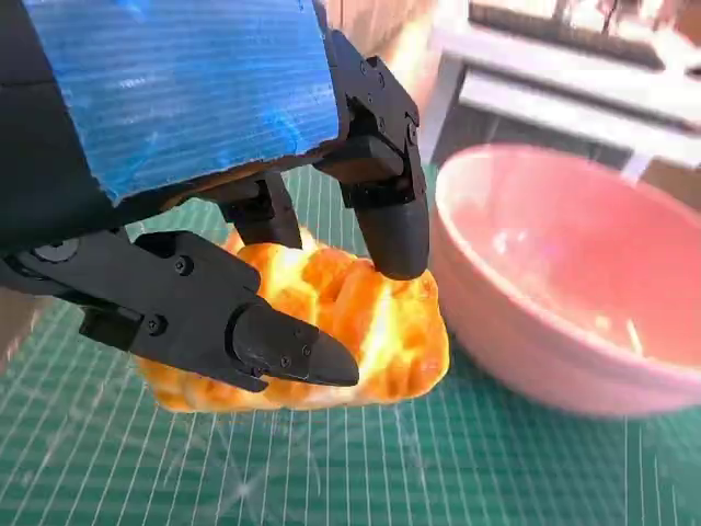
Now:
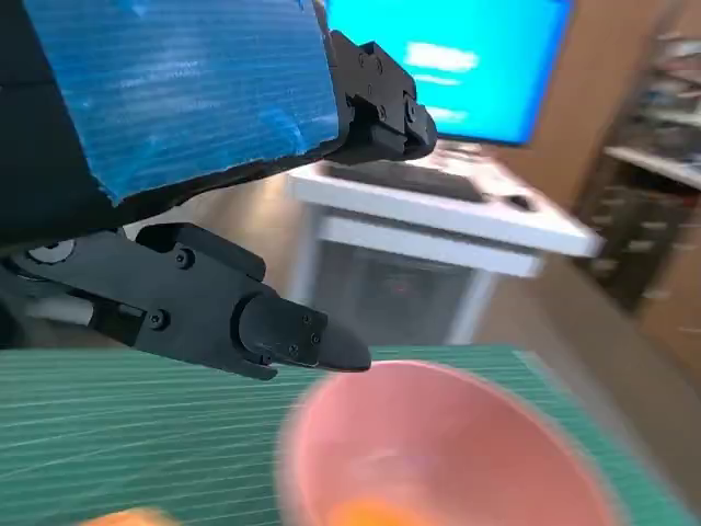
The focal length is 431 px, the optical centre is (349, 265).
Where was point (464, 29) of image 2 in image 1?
out of view
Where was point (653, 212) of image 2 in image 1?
out of view
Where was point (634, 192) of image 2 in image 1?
out of view
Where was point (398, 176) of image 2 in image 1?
[557, 33]
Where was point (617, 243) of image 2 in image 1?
out of view
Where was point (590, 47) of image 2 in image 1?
out of view
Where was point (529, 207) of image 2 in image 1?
out of view
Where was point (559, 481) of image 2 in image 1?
out of view
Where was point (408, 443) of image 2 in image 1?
[545, 236]
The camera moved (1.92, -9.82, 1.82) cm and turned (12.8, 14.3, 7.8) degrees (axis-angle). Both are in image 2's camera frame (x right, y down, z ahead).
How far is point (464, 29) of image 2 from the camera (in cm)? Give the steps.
Same point in image 1: out of view, so can't triangulate
Estimated depth ~ 97.4 cm
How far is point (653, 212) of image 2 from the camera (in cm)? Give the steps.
Same point in image 1: out of view, so can't triangulate
Estimated depth ~ 228.1 cm
